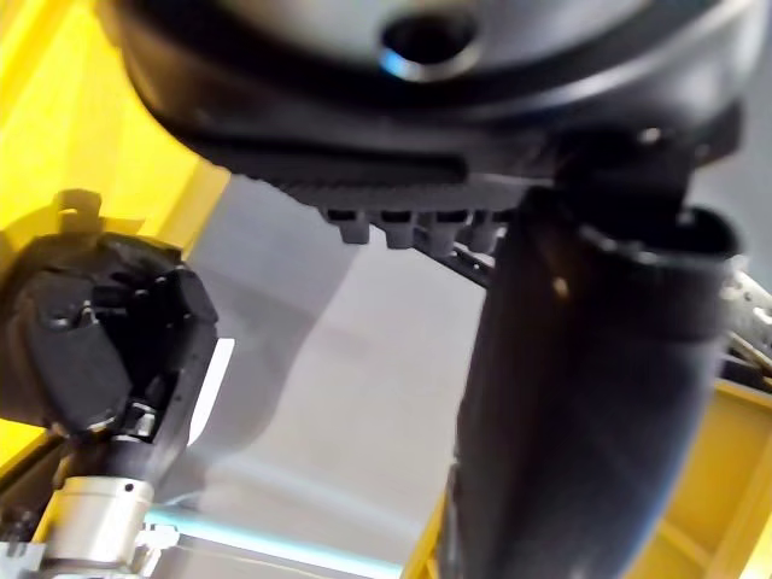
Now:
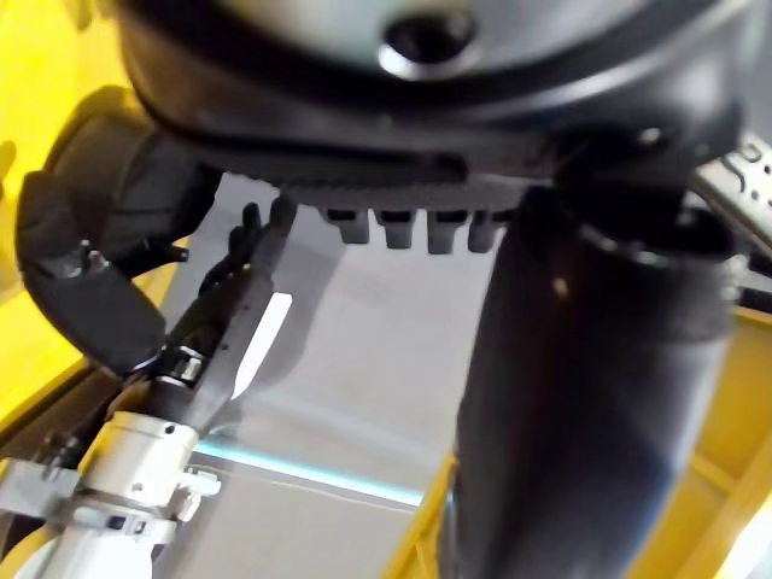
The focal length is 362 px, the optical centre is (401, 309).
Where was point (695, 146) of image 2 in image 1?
on the gripper
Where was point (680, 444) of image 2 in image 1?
on the gripper
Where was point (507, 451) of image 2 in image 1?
on the gripper
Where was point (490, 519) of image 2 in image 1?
on the gripper
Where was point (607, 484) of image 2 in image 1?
on the gripper
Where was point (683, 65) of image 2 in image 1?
on the gripper
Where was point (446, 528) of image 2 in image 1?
on the gripper
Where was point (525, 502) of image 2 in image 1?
on the gripper
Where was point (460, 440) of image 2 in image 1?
on the gripper
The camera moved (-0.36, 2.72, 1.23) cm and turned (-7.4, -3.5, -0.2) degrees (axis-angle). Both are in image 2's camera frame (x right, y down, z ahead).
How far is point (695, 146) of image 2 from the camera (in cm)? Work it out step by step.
In image 1: it moves with the camera, so can't triangulate
Depth by eye ≈ 4.8 cm
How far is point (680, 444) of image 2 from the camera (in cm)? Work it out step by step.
In image 1: it moves with the camera, so can't triangulate
Depth by eye ≈ 4.7 cm
